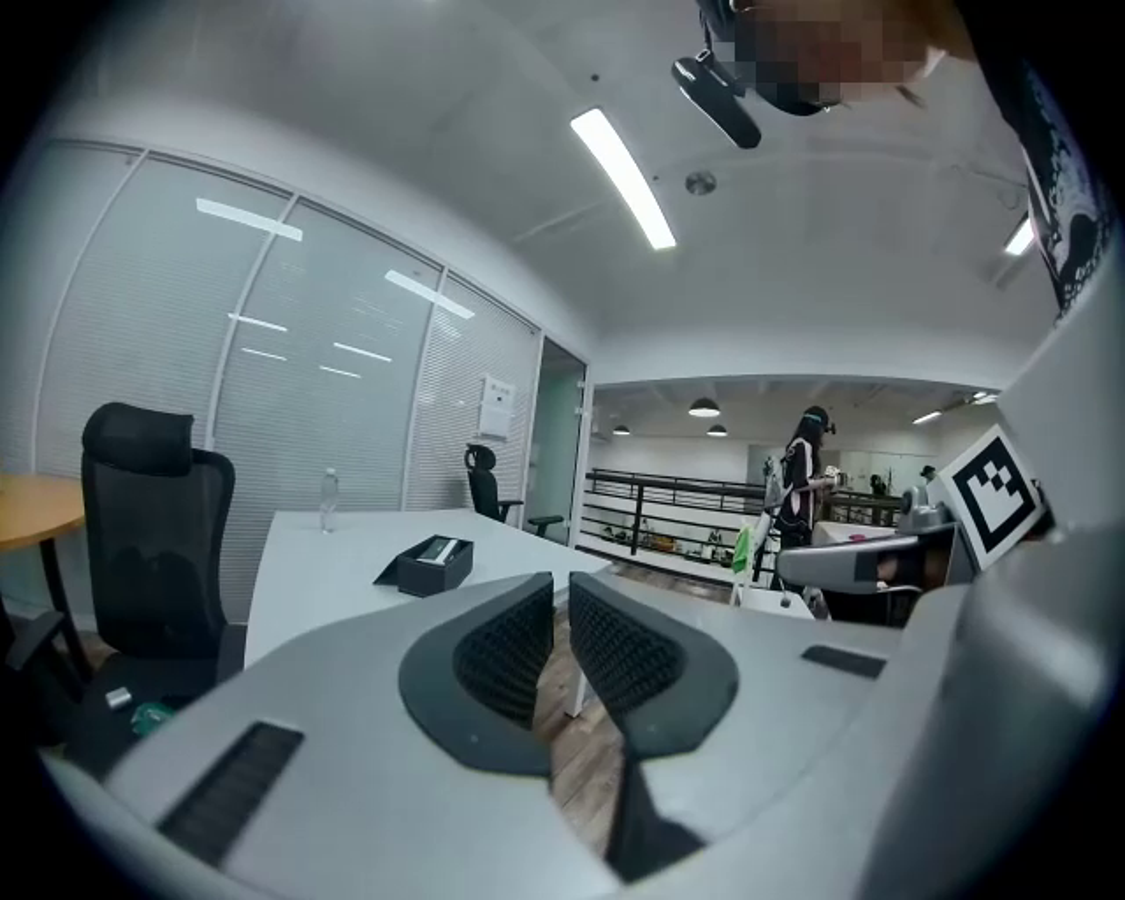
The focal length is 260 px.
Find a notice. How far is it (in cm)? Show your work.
Location: (496, 410)
Edges: (492, 438), (499, 380)
Apparent size = √((499 − 492)² + (438 − 380)²) = 58 px
Actual size ≈ 46.9 cm
Depth = focal length × actual size / apparent size = 260 × 46.9 / 58 = 210.2 cm
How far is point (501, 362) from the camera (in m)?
2.10
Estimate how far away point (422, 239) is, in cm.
143.2
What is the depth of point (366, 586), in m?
0.51
